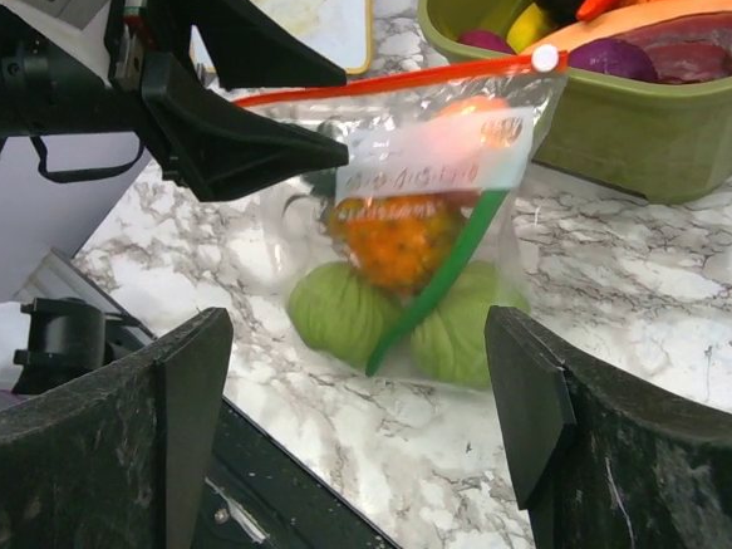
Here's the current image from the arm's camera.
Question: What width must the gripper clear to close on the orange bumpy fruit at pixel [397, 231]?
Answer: about 3.0 inches

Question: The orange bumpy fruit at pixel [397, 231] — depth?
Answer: about 14.4 inches

